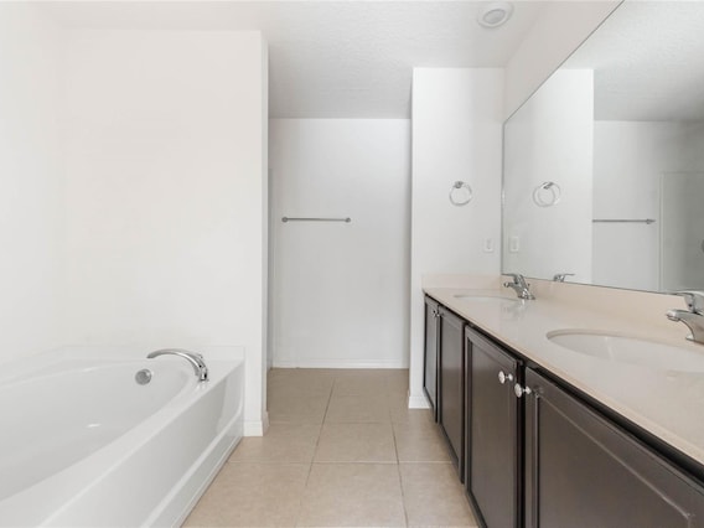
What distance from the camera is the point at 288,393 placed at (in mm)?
2652

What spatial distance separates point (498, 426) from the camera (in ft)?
3.24

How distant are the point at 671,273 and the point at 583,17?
1.22m

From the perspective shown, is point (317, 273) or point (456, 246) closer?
point (456, 246)

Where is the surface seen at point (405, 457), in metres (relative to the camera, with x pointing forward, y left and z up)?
(1.75, -0.28, -1.00)

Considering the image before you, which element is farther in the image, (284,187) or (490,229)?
(284,187)

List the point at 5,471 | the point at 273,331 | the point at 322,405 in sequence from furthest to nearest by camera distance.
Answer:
the point at 273,331
the point at 322,405
the point at 5,471

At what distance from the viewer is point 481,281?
2.34 meters

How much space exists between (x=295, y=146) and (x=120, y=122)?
1.48m

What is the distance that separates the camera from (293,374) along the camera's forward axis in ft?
10.1

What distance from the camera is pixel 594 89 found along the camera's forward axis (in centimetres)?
141

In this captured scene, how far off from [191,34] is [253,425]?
7.60 ft

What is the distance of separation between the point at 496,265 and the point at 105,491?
7.39 feet

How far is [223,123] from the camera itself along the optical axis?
2.05 metres

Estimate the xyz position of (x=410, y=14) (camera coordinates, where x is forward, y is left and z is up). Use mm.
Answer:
(1813, -320, 1334)

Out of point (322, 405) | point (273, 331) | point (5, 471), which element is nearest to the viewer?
point (5, 471)

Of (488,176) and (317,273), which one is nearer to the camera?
(488,176)

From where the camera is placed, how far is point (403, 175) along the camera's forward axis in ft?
10.6

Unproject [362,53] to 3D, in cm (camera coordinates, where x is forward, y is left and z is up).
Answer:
(216, -7, 133)

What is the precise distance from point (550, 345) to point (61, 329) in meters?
2.48

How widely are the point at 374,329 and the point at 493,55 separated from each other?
92.5 inches

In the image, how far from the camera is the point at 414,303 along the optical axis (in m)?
2.37

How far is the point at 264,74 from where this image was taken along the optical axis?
2.09 meters
